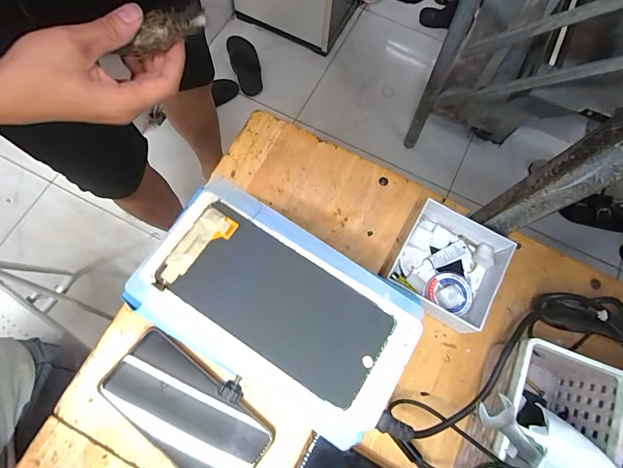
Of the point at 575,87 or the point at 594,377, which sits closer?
the point at 594,377

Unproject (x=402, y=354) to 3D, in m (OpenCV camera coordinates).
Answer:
(0.062, 0.083, 0.240)

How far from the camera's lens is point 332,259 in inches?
10.19

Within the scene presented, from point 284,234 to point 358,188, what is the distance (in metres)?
0.185

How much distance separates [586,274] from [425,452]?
265mm

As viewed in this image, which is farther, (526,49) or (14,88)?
(526,49)

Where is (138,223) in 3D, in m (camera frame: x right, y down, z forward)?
(-0.550, -0.033, 1.112)

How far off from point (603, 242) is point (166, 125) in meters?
1.513

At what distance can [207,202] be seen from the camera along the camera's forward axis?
266 millimetres

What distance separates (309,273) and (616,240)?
129.3cm

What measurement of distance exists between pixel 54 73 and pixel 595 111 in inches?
40.12

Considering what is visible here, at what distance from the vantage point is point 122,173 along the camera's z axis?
663 millimetres

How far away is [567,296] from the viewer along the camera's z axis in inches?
13.78

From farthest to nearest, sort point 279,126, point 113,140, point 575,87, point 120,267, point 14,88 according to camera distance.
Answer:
1. point 120,267
2. point 575,87
3. point 113,140
4. point 279,126
5. point 14,88

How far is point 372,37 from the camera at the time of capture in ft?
4.478

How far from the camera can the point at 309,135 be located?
17.17 inches

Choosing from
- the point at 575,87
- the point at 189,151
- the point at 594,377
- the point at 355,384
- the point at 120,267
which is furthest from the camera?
the point at 189,151

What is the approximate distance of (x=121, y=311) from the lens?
0.366m

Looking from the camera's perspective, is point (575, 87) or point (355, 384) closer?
point (355, 384)

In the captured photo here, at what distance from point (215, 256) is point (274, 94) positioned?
117.5 cm

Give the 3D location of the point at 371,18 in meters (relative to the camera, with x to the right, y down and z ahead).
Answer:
(0.235, -0.844, 1.375)

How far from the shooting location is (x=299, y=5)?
45.13 inches

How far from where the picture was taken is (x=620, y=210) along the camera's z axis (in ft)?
3.611
